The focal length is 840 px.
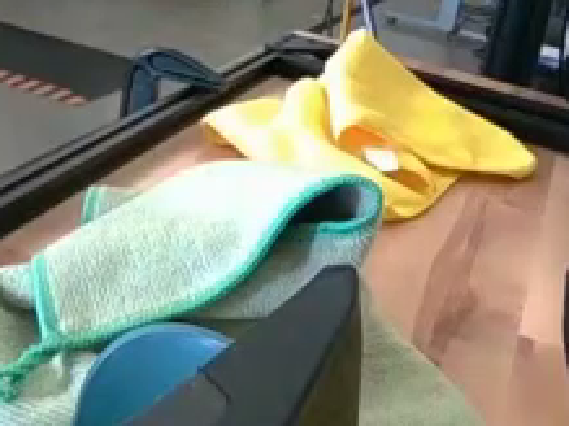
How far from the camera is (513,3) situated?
1200 mm

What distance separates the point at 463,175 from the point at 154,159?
231 millimetres

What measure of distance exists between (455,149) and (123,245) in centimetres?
36.2

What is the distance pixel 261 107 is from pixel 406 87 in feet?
0.448

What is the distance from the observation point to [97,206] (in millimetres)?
470

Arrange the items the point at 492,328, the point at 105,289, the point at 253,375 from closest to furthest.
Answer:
the point at 253,375 → the point at 105,289 → the point at 492,328

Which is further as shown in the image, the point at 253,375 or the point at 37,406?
the point at 37,406

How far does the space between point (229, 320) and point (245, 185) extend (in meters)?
0.056

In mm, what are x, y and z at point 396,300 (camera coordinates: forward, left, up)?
(466, -63, -48)

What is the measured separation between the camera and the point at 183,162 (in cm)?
59.1

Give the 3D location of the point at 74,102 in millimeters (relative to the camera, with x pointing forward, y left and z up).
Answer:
(3085, 737, 397)

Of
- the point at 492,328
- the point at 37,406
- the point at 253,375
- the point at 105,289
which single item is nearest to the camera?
the point at 253,375

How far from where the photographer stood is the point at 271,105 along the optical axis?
0.634m

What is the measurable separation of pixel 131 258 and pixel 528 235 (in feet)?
1.035

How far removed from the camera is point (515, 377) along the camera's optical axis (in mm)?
414

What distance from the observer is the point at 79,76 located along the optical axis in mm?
3311

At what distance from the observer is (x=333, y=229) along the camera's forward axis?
1.038ft

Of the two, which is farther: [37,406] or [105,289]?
[105,289]

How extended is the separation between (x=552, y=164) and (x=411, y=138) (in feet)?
0.468

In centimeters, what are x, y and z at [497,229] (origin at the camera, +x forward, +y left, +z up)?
(56.2, -14.5, -1.1)

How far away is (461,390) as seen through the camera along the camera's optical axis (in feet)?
1.316

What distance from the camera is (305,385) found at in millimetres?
74
